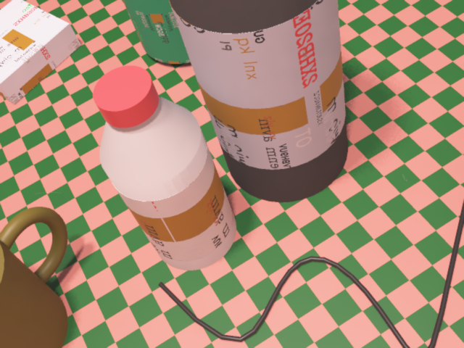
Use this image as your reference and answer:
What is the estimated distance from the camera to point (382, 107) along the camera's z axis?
445 mm

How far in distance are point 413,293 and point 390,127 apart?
12.7 centimetres

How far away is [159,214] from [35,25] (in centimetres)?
28.4

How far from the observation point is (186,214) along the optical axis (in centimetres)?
34.6

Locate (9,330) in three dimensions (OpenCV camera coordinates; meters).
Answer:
(-0.124, 0.087, 0.337)

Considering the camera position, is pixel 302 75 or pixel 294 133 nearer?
pixel 302 75

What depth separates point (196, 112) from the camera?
479mm

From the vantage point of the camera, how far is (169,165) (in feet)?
1.034

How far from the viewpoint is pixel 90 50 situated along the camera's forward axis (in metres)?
0.546

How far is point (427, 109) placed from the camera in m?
0.436

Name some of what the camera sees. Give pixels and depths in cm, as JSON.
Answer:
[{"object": "mug", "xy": [27, 291], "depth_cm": 35.0}]

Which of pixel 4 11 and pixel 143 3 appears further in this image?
pixel 4 11

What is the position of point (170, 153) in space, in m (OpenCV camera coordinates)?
(-0.032, -0.011, 0.314)

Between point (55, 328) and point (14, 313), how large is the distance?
47mm

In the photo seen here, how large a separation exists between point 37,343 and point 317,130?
0.691 ft

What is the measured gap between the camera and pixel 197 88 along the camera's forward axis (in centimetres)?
49.3

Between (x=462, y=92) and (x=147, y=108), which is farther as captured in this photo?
(x=462, y=92)

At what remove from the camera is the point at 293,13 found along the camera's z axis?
0.288 metres
